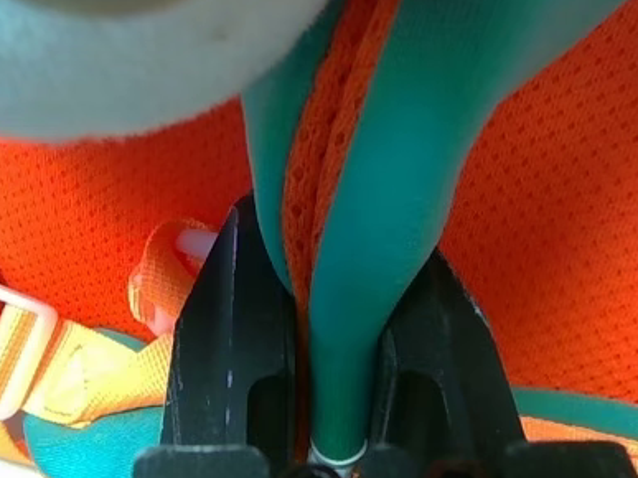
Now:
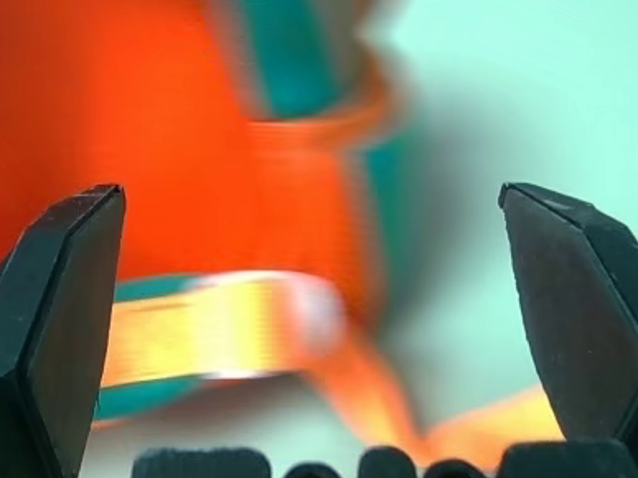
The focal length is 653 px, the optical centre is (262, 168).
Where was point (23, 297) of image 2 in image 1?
on the gripper
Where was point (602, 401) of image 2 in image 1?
on the gripper
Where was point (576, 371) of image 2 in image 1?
on the gripper
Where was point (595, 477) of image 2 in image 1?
on the gripper
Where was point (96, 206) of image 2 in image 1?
on the gripper
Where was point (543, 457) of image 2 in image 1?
on the gripper
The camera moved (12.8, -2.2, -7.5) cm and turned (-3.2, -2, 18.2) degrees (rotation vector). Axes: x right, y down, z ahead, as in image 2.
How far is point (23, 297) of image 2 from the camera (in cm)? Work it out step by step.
In image 1: it moves with the camera, so can't triangulate
Depth by eye ≈ 8.6 cm
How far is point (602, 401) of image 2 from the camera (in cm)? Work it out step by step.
In image 1: it moves with the camera, so can't triangulate
Depth by eye ≈ 9.0 cm
